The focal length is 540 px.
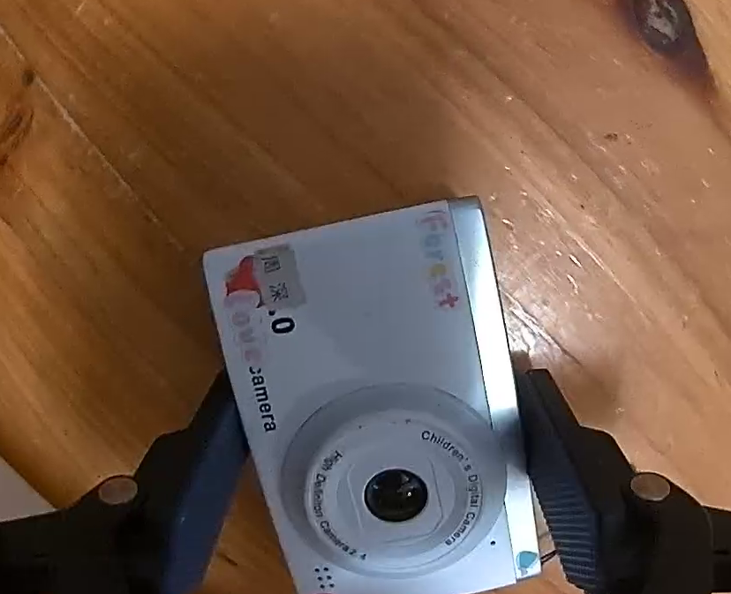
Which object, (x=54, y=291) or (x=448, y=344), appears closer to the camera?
(x=448, y=344)

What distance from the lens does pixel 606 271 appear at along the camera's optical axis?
0.377ft

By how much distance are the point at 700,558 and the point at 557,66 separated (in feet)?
0.338

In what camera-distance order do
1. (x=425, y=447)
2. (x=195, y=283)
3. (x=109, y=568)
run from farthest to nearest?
(x=195, y=283) > (x=425, y=447) > (x=109, y=568)

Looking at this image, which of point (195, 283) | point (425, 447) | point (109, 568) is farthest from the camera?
point (195, 283)

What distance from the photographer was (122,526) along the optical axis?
0.072 meters

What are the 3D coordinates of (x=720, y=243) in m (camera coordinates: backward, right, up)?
(-0.113, 0.087, 0.011)

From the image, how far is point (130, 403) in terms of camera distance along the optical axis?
0.122 metres

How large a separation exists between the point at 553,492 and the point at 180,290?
88 mm

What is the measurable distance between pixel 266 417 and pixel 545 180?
76mm

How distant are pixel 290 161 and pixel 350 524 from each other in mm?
76

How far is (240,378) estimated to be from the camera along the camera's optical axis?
10.0 cm

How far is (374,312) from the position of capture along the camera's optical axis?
97 millimetres

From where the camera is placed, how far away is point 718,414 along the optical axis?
0.118 m

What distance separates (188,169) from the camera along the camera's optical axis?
0.115 meters

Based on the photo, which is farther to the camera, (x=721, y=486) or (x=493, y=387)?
(x=721, y=486)

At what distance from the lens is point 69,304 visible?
120 mm

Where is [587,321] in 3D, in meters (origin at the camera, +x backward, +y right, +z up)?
(-0.116, 0.050, -0.006)

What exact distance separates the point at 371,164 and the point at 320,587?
9.1 centimetres

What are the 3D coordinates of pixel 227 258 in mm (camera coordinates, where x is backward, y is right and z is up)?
(-97, -25, 7)

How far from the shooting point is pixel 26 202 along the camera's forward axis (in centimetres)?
11.8

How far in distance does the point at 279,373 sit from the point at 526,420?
0.048m
